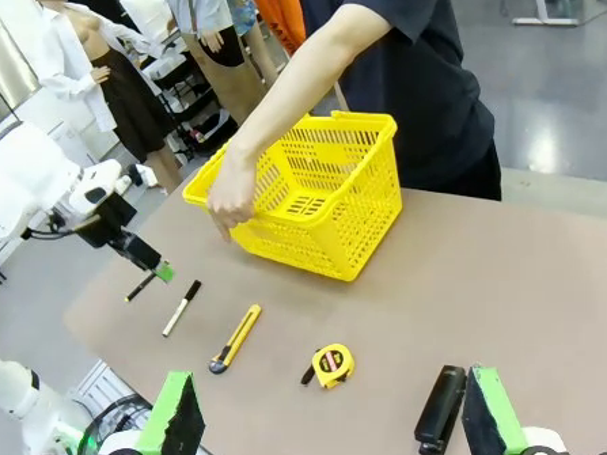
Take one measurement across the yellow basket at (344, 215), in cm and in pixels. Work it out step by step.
True size: about 28.4 cm
Edges: (299, 266), (356, 114)
Size in the image = sqrt((356 - 299)^2 + (266 - 114)^2) = 162 px
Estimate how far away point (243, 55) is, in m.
2.253
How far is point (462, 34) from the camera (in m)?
3.458
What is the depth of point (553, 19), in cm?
308.3
